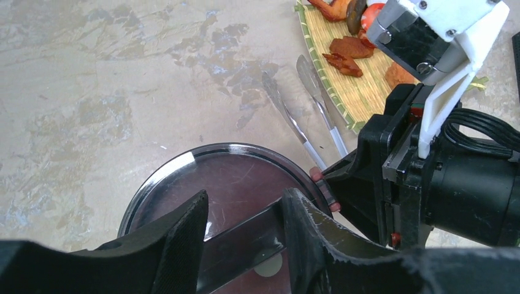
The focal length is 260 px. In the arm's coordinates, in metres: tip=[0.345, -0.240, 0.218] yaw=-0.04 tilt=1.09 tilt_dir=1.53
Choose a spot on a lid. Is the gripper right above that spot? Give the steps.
Lid: at (244, 174)
Where the gripper would land: (251, 196)
Offset right in the image: about -0.006 m
Offset up in the image: about 0.014 m
Image right, in the arm's axes = (cos(yaw), sin(yaw)) = (cos(-0.04), sin(-0.04)) = (0.999, -0.040)
Image up, in the arm's axes = (-sin(yaw), cos(yaw)) = (0.040, 0.999)
Move = offset right * image right + offset up * image up = -0.006 * (0.999, -0.040) + 0.014 * (0.040, 0.999) = (-0.005, 0.014) m
Target = tip + move = (0.345, -0.240) + (-0.005, 0.014) = (0.340, -0.226) m
Distance to move = sqrt((-0.005)^2 + 0.014^2) = 0.015 m
Lined up (within 0.02 m)? 0.015 < 0.02, so yes
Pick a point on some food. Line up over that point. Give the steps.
Food: at (341, 62)
Where the gripper would land: (251, 196)
Offset right in the image: about 0.122 m
Offset up in the image: about 0.204 m
Image right, in the arm's axes = (cos(yaw), sin(yaw)) = (cos(-0.04), sin(-0.04)) = (0.999, -0.040)
Image up, in the arm's axes = (-sin(yaw), cos(yaw)) = (0.040, 0.999)
Move = offset right * image right + offset up * image up = 0.122 * (0.999, -0.040) + 0.204 * (0.040, 0.999) = (0.130, 0.199) m
Target = tip + move = (0.345, -0.240) + (0.130, 0.199) = (0.475, -0.041) m
Distance to move = sqrt(0.130^2 + 0.199^2) = 0.238 m
Lined up already (within 0.02 m)? 0.238 >= 0.02, so no
